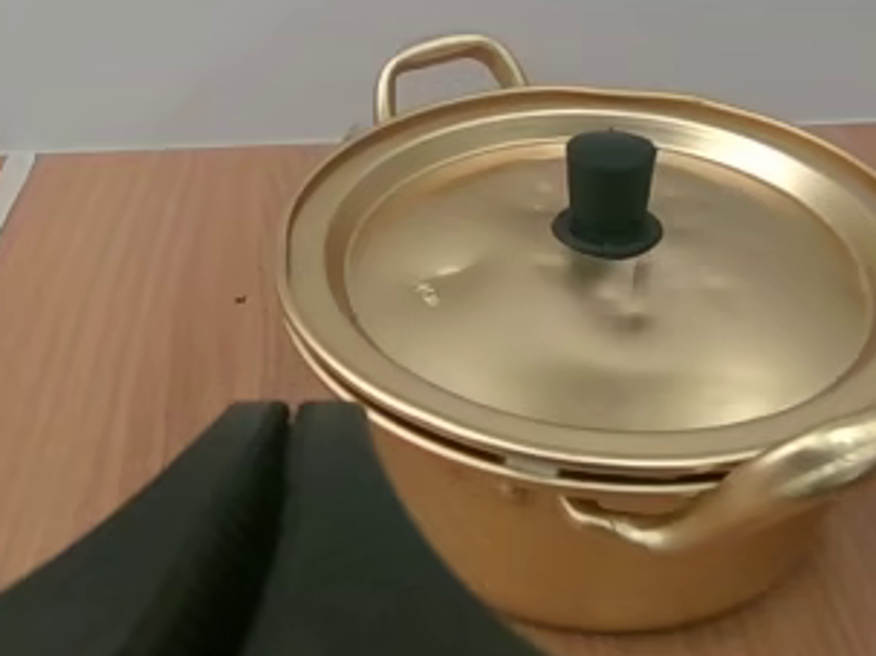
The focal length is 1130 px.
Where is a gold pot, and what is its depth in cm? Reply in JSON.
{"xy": [631, 325], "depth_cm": 25.7}
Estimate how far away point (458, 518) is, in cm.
25.4
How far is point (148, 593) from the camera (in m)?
0.075
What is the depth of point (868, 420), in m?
0.200
